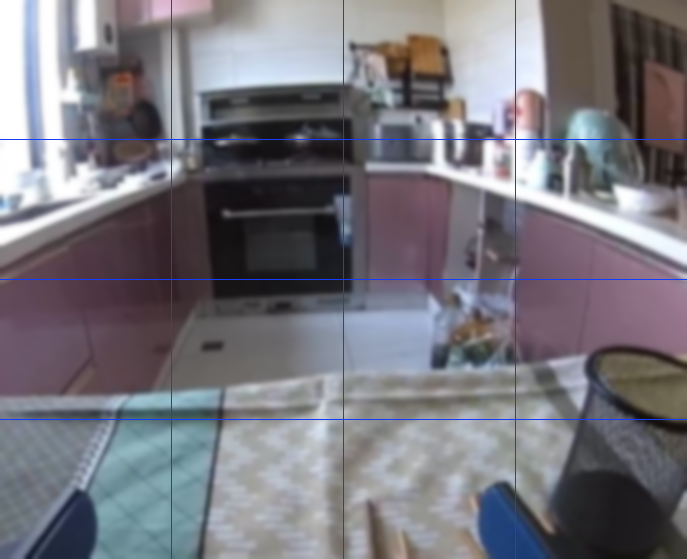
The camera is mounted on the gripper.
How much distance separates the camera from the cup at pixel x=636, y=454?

0.19 m.

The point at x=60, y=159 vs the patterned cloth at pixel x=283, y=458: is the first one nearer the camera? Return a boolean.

False

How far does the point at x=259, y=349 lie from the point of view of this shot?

2.16 m.

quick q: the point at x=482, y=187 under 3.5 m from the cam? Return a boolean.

True

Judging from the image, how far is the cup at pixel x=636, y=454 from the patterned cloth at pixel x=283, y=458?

0.22 m.

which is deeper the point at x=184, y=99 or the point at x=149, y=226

The point at x=184, y=99.

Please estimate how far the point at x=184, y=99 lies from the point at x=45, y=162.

0.98 m.

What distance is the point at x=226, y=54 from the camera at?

2.67 m.

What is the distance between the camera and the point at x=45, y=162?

2.01 m.

